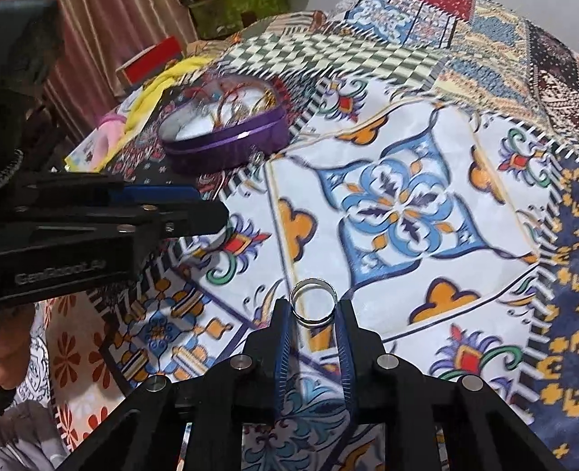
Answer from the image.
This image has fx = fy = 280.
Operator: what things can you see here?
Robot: a colorful patterned cloth, a purple round container-like thing, a small shiny disc and some black gripper parts.
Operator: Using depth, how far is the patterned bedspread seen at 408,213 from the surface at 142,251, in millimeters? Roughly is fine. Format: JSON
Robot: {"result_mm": 139}
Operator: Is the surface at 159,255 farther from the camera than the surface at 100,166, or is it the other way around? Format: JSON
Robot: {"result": "surface at 100,166"}
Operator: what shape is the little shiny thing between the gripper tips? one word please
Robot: round
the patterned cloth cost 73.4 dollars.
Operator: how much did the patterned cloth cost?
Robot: it cost 73.4 dollars.
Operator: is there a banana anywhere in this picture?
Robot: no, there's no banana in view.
